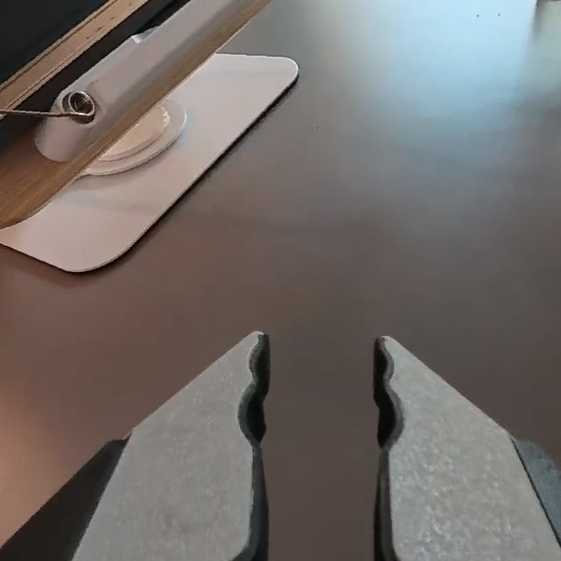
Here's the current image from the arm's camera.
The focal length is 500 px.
### So how far is the white base plate at (x=146, y=202) from the spot at pixel (x=409, y=214)? Report lengths in centimetres.
16.6cm

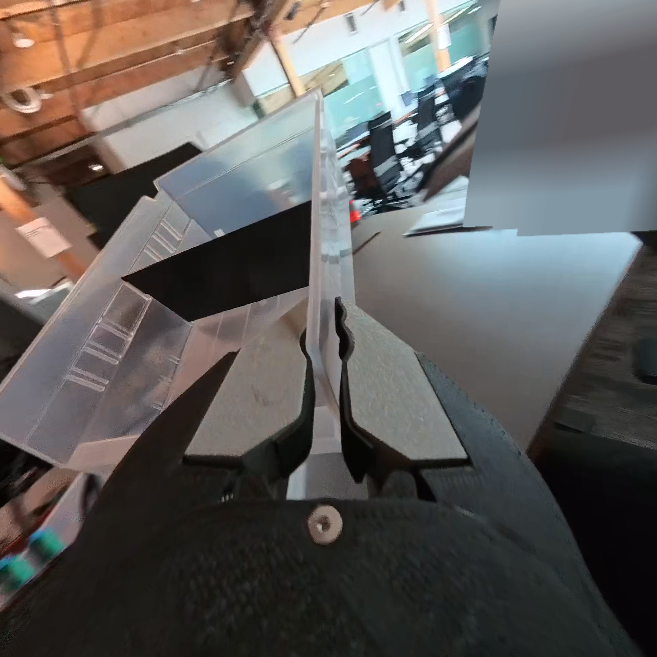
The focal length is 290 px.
### So how far is the spot at pixel (x=466, y=71) from the black divider at (x=226, y=267)? Report lengths in centimetres.
243.3cm

